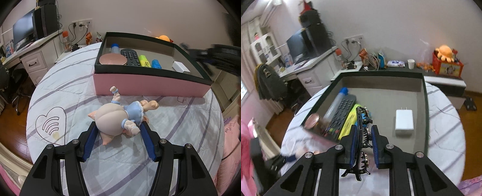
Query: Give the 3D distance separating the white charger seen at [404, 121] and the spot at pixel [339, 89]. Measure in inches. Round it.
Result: ~10 inches
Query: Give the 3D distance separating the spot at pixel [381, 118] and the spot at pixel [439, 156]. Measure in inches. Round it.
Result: ~6 inches
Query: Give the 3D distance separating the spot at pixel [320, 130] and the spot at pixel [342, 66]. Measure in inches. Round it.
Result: ~42 inches
